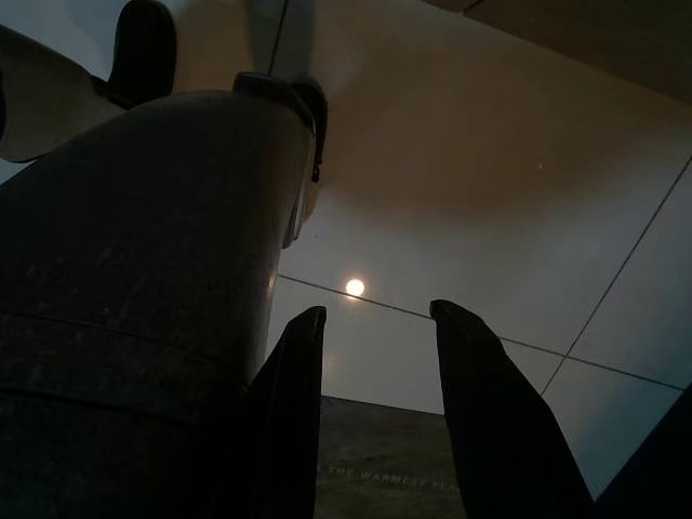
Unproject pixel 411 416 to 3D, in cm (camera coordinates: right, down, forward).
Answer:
(10.7, 27.0, 71.5)

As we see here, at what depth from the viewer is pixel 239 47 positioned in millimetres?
490

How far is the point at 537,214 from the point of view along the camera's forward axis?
588 mm

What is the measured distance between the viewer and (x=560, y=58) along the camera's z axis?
506 mm

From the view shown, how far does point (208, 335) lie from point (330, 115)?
48.1cm

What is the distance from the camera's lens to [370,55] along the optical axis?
503 mm

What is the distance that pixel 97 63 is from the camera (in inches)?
19.27

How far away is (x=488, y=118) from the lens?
53.2 centimetres

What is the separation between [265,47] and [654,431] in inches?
33.27

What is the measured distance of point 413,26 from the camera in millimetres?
489

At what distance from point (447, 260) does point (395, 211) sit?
0.343ft

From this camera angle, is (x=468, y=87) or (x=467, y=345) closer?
(x=467, y=345)

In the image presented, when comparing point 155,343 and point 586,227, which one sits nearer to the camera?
point 155,343

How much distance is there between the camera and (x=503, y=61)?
506 millimetres

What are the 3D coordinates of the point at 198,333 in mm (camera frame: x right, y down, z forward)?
(-28, 16, 84)

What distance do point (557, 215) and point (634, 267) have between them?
0.489ft

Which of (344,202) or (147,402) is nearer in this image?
(147,402)

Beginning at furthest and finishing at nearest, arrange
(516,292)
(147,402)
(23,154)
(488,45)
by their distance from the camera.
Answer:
1. (516,292)
2. (488,45)
3. (23,154)
4. (147,402)

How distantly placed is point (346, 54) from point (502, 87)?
187mm

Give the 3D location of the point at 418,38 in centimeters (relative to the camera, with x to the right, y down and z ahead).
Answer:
(8.2, -24.0, 49.5)

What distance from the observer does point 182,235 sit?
0.100m

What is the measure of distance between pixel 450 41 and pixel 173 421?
1.707 ft

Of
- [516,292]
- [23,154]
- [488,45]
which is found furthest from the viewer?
[516,292]
